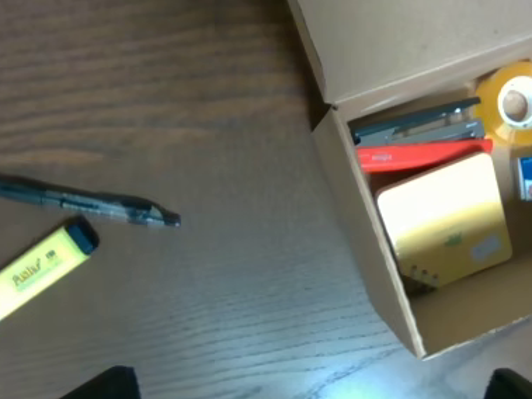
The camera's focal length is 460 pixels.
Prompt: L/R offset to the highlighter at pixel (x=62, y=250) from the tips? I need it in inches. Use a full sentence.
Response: The left/right displacement of the highlighter at pixel (x=62, y=250) relative to the tool tip is 6.2 inches left.

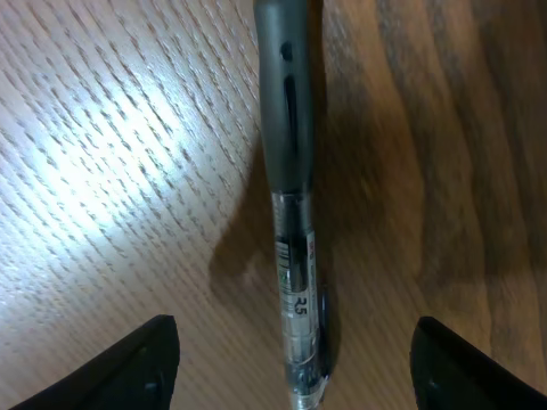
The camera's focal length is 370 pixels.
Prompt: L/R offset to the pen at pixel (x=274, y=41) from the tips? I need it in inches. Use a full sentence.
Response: The left/right displacement of the pen at pixel (x=274, y=41) relative to the tool tip is 0.1 inches left.

